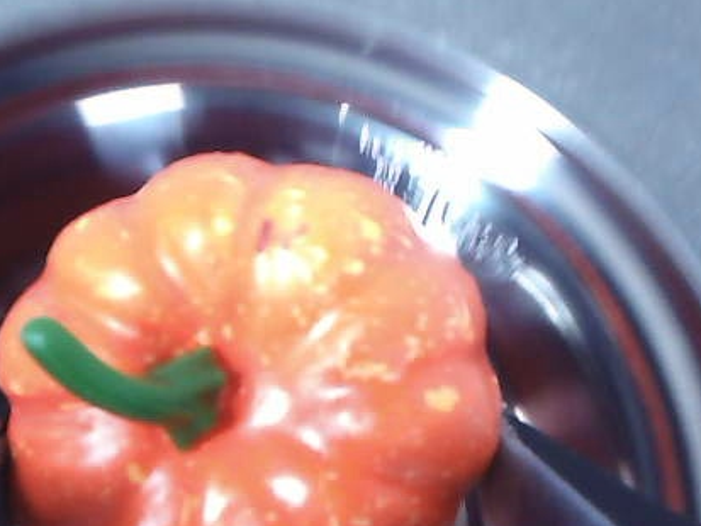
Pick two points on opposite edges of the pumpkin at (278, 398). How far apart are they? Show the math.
Actual size ≈ 6.8 cm
Edge pixels: (2, 391), (501, 404)
Apparent size = √((501 - 2)² + (404 - 391)²) = 499 px
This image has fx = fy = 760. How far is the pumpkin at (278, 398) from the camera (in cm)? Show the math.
Distance = focal length · actual size / apparent size = 760 · 6.8 / 499 = 10.4 cm
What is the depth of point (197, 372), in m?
0.10
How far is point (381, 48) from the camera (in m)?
0.19
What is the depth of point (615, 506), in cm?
8.3
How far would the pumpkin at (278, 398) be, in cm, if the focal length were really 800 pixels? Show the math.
Distance = focal length · actual size / apparent size = 800 · 6.8 / 499 = 10.9 cm
